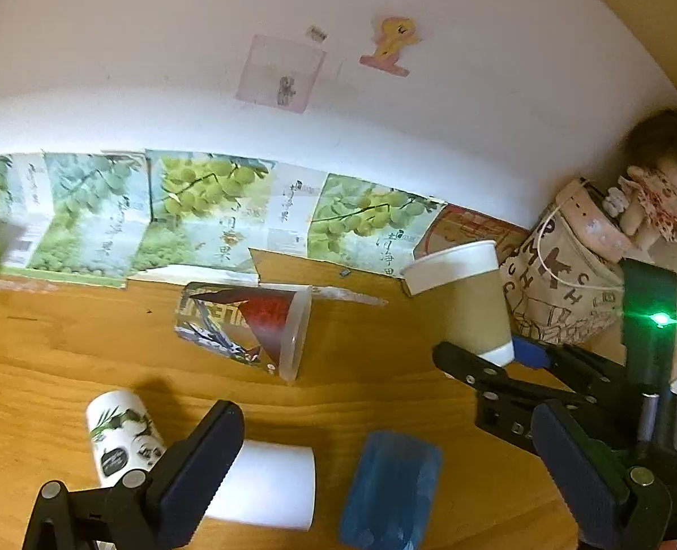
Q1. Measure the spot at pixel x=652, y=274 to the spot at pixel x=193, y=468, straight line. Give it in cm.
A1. 19

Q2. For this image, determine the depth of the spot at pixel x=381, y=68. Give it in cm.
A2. 30

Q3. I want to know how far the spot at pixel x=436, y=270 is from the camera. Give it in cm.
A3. 23

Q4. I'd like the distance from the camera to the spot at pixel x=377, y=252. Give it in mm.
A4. 481

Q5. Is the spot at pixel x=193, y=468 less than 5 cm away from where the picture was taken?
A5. No

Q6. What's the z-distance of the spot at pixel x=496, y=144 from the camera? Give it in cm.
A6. 37

